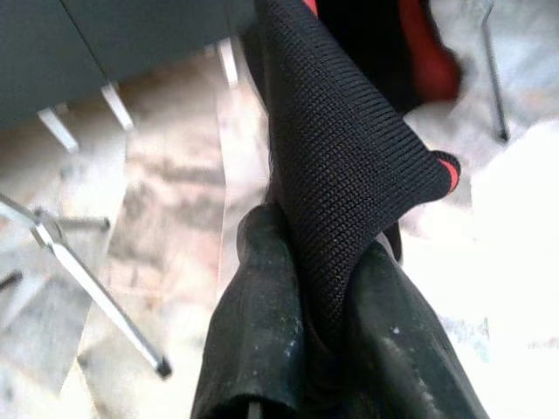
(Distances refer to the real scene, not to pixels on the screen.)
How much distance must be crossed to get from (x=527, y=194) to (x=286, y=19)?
1.035 metres

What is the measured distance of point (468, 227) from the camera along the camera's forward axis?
0.860 metres

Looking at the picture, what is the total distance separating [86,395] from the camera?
2.388ft

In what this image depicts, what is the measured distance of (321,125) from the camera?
65mm

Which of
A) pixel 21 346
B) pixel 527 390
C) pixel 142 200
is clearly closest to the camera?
pixel 527 390

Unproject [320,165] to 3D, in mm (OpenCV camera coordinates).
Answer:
(7, -8, 64)

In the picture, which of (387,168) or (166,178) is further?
(166,178)

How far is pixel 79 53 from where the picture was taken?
2.909 feet

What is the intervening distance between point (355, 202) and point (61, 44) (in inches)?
41.63

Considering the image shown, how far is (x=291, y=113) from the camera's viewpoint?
69mm

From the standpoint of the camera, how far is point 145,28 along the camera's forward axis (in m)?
0.911

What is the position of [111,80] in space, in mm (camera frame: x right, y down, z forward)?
(-472, -363, 964)

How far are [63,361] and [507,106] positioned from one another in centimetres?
138.0

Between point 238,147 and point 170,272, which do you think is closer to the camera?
point 170,272

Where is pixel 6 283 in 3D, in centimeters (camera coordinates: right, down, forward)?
(-67.9, 17.3, 86.4)

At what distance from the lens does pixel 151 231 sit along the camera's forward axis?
3.088 ft

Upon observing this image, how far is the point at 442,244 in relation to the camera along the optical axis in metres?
0.839

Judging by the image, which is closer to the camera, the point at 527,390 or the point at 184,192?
the point at 527,390

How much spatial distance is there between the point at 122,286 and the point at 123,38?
0.635m

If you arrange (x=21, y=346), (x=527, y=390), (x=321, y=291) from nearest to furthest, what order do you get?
(x=321, y=291) < (x=527, y=390) < (x=21, y=346)

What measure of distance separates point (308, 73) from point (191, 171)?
1030 mm

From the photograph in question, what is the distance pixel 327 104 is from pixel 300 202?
19 millimetres

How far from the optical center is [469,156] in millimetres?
980
